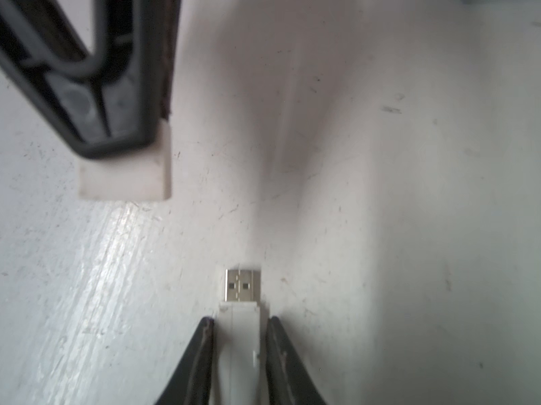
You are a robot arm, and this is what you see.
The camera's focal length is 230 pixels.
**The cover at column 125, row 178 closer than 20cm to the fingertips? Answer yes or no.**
yes

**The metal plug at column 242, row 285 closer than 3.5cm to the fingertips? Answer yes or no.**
yes

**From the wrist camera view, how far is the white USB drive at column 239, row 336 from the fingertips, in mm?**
5

